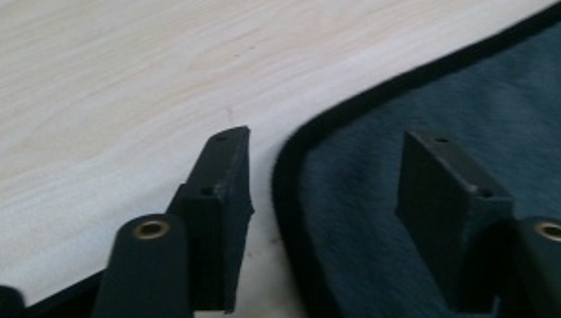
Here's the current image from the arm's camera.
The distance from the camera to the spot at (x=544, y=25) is 18 centimetres.
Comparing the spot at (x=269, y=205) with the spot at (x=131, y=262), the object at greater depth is the spot at (x=269, y=205).
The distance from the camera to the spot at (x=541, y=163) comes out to 15 centimetres.
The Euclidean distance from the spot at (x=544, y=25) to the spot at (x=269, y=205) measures 15 centimetres.
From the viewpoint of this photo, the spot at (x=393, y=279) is 13 centimetres away.
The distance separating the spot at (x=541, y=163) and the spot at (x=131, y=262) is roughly 15 centimetres.
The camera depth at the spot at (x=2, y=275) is 13 centimetres.
